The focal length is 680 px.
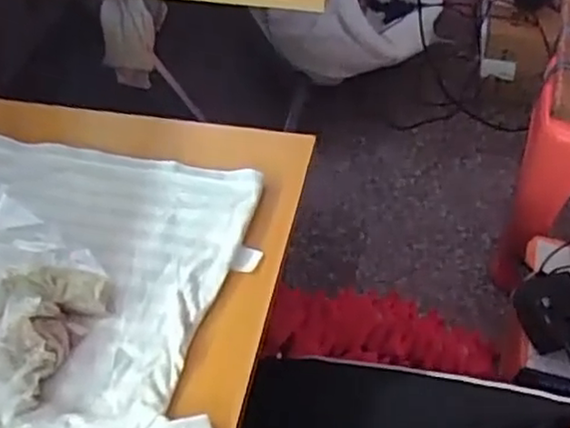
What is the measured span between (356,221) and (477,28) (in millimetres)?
491

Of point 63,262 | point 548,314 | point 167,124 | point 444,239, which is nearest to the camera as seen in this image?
point 63,262

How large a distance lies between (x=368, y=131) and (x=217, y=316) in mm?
857

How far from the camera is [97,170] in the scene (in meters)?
0.58

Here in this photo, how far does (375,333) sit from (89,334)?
1.594ft

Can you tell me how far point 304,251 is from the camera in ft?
3.60

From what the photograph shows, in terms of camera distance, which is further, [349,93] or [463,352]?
[349,93]

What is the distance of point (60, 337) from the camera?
0.47 m

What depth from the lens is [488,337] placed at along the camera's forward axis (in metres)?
0.94

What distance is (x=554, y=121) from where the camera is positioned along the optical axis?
0.82 metres

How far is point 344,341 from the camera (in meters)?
0.88

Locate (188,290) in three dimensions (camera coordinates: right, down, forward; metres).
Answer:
(-0.068, 0.054, 0.496)

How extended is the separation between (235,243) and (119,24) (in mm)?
484

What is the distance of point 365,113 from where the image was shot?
130.3 cm

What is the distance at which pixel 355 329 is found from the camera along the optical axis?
2.907ft

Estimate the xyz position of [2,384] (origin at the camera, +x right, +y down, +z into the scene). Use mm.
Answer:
(-169, 102, 436)

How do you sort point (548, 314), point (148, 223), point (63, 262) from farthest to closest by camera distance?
point (548, 314) > point (148, 223) > point (63, 262)

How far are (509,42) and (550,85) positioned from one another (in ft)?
1.44

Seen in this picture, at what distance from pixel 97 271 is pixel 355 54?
888mm

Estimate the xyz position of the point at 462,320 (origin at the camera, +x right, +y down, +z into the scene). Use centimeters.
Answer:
(25.3, 15.1, 95.5)

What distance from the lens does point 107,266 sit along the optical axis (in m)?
0.51

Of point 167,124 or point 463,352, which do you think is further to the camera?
point 463,352

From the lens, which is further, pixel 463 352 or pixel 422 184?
pixel 422 184
